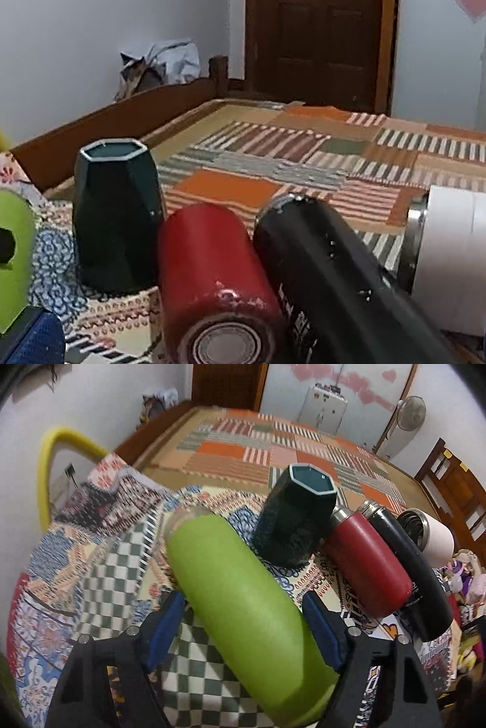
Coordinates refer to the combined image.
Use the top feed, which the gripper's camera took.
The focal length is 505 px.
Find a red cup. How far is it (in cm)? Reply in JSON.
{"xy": [217, 295], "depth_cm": 21.7}
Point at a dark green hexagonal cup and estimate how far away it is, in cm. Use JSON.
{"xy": [115, 214], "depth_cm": 29.9}
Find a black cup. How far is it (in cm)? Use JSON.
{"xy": [367, 352], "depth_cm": 18.2}
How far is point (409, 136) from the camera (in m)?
1.195
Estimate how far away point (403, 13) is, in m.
1.990
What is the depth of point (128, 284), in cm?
30.9
